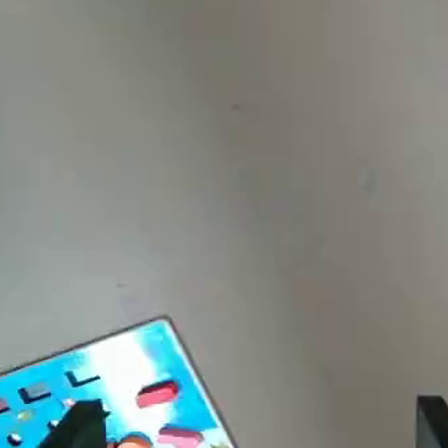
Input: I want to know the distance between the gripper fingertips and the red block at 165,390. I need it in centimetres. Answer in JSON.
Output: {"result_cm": 28}
